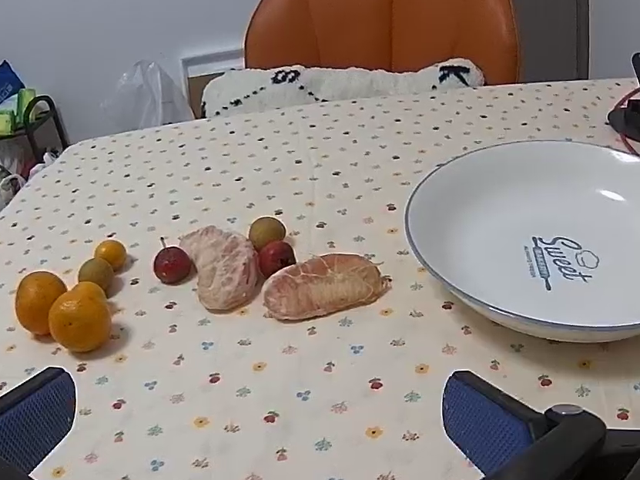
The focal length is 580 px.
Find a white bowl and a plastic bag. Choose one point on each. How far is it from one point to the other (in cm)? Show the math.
White bowl: pixel (562, 240), depth ~ 34.1 cm
Plastic bag: pixel (147, 97), depth ~ 169.4 cm
Difference across the image ~ 68.1 cm
Depth difference = 169.4 - 34.1 = 135.3 cm
Total distance = sqrt(difference across the image**2 + depth difference**2) = sqrt(68.1**2 + 135.3**2) = 151.5 cm
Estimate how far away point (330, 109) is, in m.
0.621
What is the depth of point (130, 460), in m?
0.272
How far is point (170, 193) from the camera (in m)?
0.518
